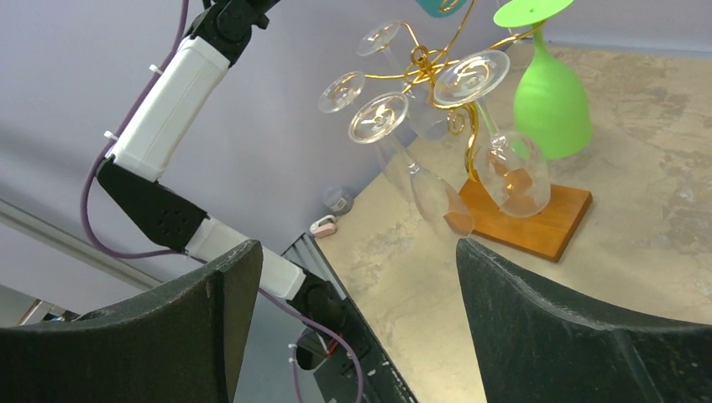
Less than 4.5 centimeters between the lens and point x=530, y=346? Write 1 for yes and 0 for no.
0
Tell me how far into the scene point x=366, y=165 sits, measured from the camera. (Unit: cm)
92.4 centimeters
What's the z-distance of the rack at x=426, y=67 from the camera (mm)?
419 millimeters
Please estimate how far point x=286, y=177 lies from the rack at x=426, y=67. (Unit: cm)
50.1 centimeters
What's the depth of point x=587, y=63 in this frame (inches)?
28.4 inches
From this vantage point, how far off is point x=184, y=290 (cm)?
9.0 centimeters
